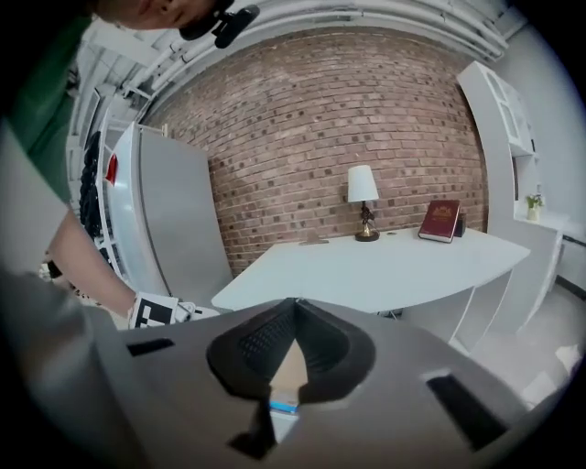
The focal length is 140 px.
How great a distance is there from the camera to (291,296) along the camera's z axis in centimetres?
36.0

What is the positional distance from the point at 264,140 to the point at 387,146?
30.47 inches

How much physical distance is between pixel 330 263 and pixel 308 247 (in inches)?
9.55

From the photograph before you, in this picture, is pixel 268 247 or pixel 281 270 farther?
pixel 268 247

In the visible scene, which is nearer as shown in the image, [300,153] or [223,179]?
[300,153]

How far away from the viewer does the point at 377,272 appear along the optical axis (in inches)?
15.18

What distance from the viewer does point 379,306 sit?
10.17 inches

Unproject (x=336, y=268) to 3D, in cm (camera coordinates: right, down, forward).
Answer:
(14.5, 13.6, 46.7)

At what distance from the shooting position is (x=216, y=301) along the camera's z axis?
1.190ft

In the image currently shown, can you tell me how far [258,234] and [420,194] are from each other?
110.7 cm

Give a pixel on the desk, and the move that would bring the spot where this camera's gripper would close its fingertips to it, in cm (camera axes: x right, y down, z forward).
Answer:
[385, 271], offset (28.8, 7.6, 27.4)

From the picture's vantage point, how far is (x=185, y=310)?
173mm

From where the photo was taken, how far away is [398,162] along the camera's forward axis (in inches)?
26.41

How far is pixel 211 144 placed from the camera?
0.86 meters

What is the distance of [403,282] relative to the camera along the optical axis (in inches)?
12.05

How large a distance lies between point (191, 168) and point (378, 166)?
3.697 feet

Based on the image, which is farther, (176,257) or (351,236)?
(351,236)

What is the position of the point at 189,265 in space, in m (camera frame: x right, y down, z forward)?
(-0.579, 0.189, 0.631)
